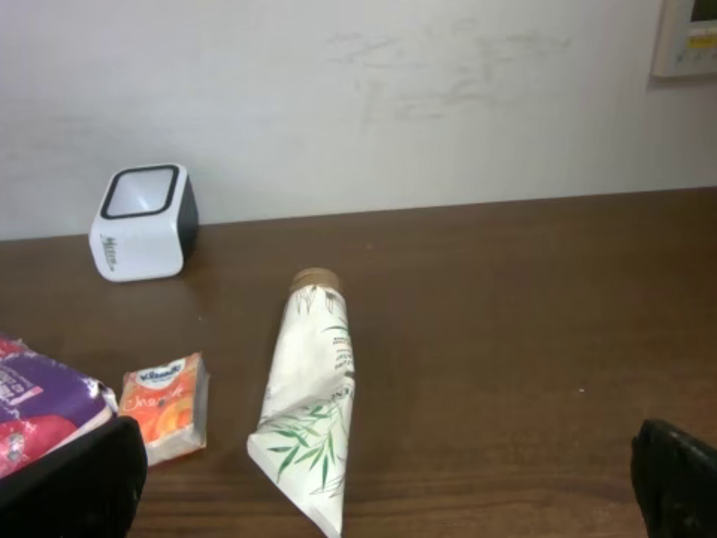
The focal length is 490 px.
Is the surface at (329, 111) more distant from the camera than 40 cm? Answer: yes
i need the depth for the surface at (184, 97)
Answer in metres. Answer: Somewhere near 0.569 m.
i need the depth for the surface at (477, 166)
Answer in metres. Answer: Approximately 0.605 m.
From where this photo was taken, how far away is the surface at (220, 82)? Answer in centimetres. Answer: 56.1 cm from the camera.
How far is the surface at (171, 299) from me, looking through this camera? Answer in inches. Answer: I'd say 19.2 in.
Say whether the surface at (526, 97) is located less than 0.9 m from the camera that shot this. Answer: yes
